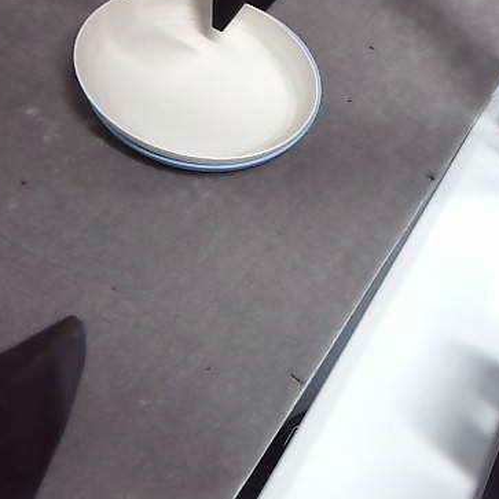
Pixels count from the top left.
Operator: Which one is more in the foreground, the desk seen at (35,222) or the white plate seen at (190,83)?
Robot: desk
Operator: The blue plate seen at (219,167): how wide? (Unit: mm) Number only.
Robot: 208
